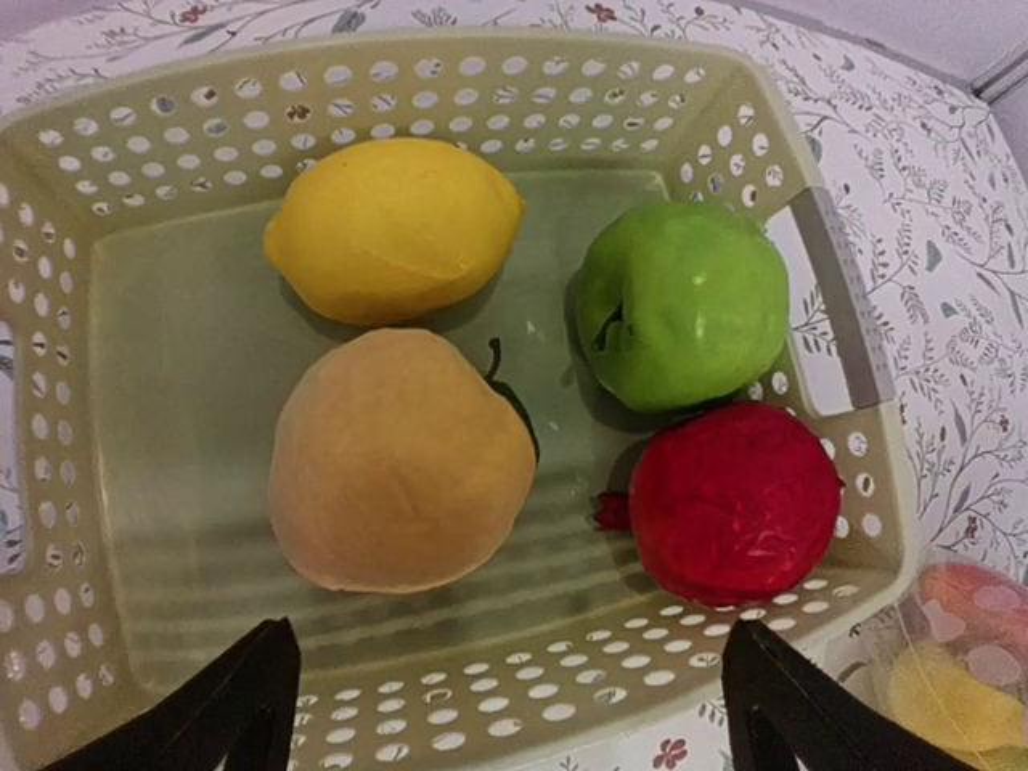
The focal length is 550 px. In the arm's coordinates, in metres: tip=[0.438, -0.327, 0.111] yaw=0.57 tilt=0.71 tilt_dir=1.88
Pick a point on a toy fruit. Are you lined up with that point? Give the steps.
Toy fruit: pixel (397, 225)
Going straight down, the gripper lands at: (452, 583)
Error right in the image ≈ -0.025 m
Error up in the image ≈ 0.110 m
Image right, in the arm's axes = (cos(yaw), sin(yaw)) = (cos(0.57), sin(0.57)) = (0.842, 0.540)
Image up, in the arm's axes = (-sin(yaw), cos(yaw)) = (-0.540, 0.842)
Move = error right × image right + error up × image up = -0.025 × (0.842, 0.540) + 0.110 × (-0.540, 0.842) = (-0.080, 0.079) m
Target = tip + move = (0.438, -0.327) + (-0.080, 0.079) = (0.358, -0.248) m
Distance to move = √((-0.080)² + 0.079²) = 0.112 m
Lined up (within 0.02 m)? 0.112 ≥ 0.02, so no
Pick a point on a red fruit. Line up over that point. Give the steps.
Red fruit: pixel (733, 497)
Going straight down, the gripper lands at: (452, 583)
Error right in the image ≈ 0.075 m
Error up in the image ≈ 0.029 m
Image right, in the arm's axes = (cos(yaw), sin(yaw)) = (cos(0.57), sin(0.57)) = (0.842, 0.540)
Image up, in the arm's axes = (-sin(yaw), cos(yaw)) = (-0.540, 0.842)
Move = error right × image right + error up × image up = 0.075 × (0.842, 0.540) + 0.029 × (-0.540, 0.842) = (0.047, 0.065) m
Target = tip + move = (0.438, -0.327) + (0.047, 0.065) = (0.485, -0.262) m
Distance to move = √(0.047² + 0.065²) = 0.080 m
Lined up already (within 0.02 m)? 0.080 ≥ 0.02, so no
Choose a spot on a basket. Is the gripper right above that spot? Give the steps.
Basket: pixel (163, 341)
Going straight down, the gripper lands at: (452, 583)
Error right in the image ≈ -0.118 m
Error up in the image ≈ 0.087 m
Image right, in the arm's axes = (cos(yaw), sin(yaw)) = (cos(0.57), sin(0.57)) = (0.842, 0.540)
Image up, in the arm's axes = (-sin(yaw), cos(yaw)) = (-0.540, 0.842)
Move = error right × image right + error up × image up = -0.118 × (0.842, 0.540) + 0.087 × (-0.540, 0.842) = (-0.146, 0.010) m
Target = tip + move = (0.438, -0.327) + (-0.146, 0.010) = (0.292, -0.317) m
Distance to move = √((-0.146)² + 0.010²) = 0.146 m
Lined up (within 0.02 m)? 0.146 ≥ 0.02, so no
